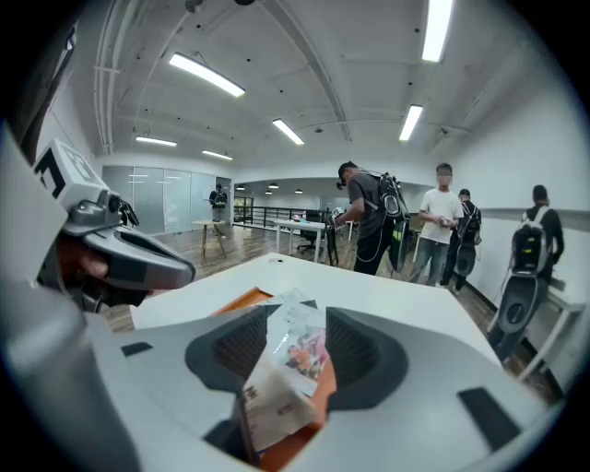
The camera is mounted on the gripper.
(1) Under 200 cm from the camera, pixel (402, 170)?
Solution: No
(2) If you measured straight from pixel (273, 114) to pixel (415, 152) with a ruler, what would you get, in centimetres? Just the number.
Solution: 401.9
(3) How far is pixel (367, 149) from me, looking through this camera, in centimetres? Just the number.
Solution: 345.8
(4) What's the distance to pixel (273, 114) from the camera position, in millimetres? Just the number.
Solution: 2921
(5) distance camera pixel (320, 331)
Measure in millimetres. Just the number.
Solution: 147
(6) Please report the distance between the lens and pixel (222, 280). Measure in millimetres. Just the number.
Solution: 398
